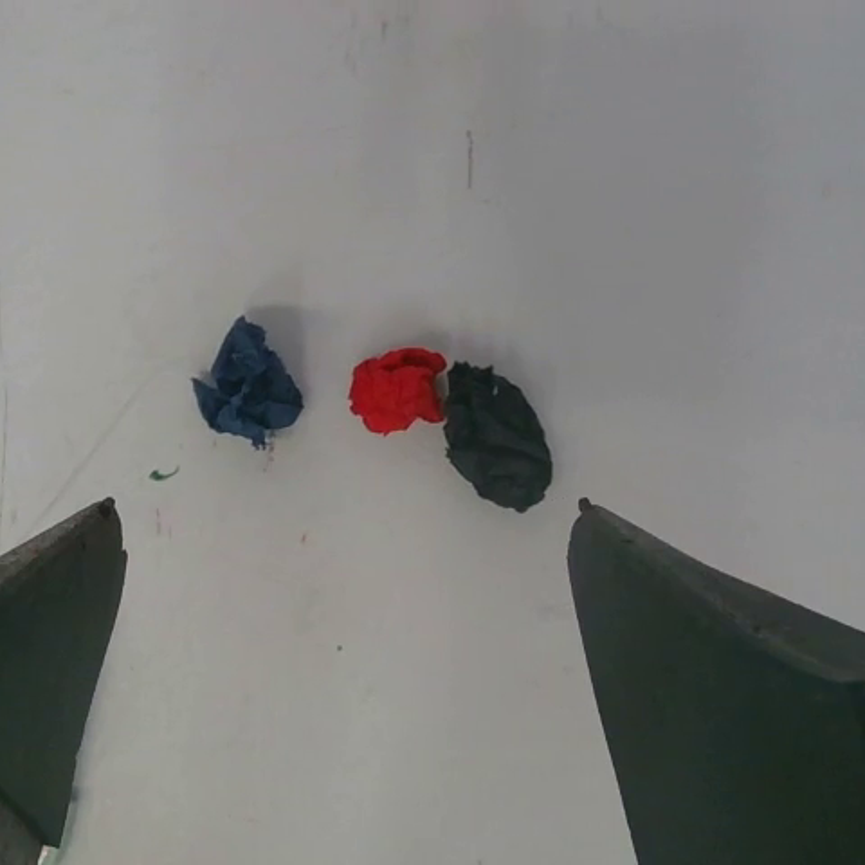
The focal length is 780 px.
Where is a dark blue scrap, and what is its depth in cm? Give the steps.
Position in the image: (253, 400)
Edge pixels: (220, 350), (269, 434)
Apparent size = √((269 - 220)² + (434 - 350)²) = 97 px
Physical size ≈ 3.6 cm
Depth = focal length · physical size / apparent size = 780 · 3.6 / 97 = 28.9 cm
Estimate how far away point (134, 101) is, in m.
0.338
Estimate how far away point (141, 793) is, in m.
0.295
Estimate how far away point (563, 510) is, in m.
0.294
